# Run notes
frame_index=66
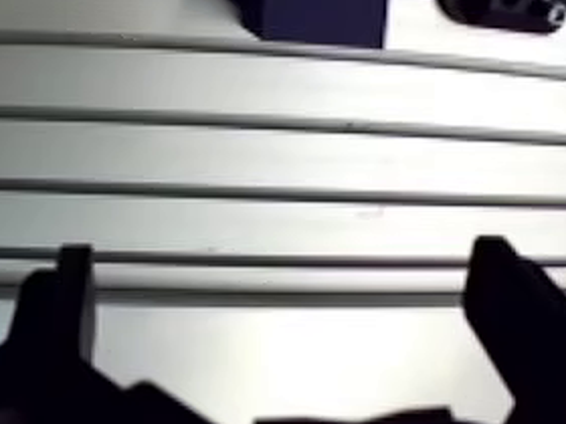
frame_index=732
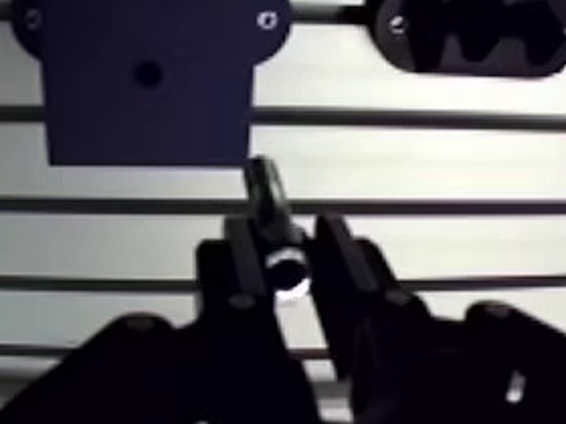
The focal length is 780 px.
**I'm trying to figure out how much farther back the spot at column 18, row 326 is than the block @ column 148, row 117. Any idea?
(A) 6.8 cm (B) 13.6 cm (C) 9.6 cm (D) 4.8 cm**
(B)

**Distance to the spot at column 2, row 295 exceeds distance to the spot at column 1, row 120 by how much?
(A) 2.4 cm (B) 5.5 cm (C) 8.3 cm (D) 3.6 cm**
(B)

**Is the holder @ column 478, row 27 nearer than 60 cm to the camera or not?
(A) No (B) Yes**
(B)

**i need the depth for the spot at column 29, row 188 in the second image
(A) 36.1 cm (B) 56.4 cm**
(A)

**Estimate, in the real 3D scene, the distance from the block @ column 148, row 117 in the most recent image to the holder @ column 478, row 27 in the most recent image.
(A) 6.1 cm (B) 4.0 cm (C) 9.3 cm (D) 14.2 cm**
(D)

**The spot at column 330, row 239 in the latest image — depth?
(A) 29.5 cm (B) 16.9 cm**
(B)

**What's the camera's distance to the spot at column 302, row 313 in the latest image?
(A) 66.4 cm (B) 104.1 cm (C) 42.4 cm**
(C)

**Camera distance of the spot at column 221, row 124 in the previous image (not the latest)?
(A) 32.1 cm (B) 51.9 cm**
(B)

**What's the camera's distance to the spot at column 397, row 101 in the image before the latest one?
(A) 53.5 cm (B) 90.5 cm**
(A)

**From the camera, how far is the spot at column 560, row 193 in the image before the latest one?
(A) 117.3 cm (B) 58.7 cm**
(B)

